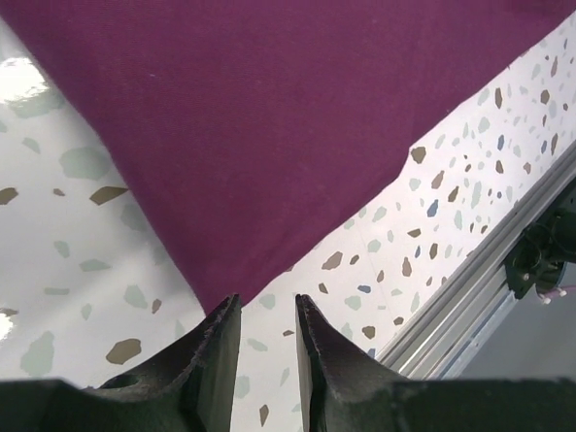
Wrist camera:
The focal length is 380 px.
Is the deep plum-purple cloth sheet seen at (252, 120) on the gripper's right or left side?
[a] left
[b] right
a
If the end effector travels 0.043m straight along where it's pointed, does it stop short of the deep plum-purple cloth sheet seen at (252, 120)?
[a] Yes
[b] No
a
